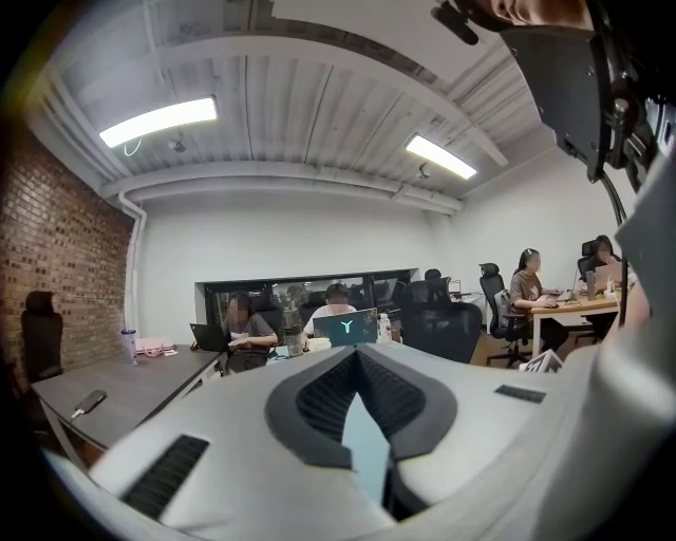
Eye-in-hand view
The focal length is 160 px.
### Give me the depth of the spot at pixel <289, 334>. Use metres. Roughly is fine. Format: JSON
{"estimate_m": 0.7}

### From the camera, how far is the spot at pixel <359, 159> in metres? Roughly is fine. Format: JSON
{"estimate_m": 1.9}

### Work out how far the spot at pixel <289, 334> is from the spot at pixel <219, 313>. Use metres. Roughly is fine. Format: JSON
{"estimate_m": 1.7}

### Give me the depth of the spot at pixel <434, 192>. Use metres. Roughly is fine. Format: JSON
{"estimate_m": 2.1}

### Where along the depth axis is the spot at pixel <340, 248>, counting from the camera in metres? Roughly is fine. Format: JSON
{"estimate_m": 2.2}

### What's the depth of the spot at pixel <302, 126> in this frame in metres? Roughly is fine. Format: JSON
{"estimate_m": 1.3}

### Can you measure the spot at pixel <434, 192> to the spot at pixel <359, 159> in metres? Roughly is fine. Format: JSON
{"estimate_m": 1.2}

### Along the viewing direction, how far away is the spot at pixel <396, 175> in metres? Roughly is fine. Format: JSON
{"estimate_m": 2.3}

